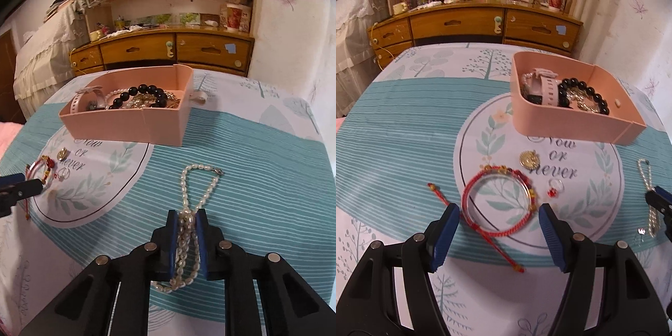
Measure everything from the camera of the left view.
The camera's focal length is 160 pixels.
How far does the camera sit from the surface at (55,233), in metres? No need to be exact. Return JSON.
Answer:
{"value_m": 0.13}
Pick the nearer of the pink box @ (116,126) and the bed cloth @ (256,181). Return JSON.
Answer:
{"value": "bed cloth"}
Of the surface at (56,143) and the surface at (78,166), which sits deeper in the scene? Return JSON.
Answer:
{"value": "surface at (56,143)"}
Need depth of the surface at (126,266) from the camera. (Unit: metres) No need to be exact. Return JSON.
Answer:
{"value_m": 0.07}
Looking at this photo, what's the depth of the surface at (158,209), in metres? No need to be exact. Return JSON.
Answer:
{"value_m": 0.13}
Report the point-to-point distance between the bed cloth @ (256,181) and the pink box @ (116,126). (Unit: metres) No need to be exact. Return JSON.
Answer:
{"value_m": 0.16}
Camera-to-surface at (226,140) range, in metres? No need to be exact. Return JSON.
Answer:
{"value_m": 0.18}
